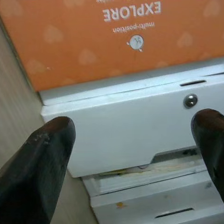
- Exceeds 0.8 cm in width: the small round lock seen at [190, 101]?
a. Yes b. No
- a. Yes
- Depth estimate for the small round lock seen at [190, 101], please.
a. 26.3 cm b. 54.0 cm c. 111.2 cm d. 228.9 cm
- a. 26.3 cm
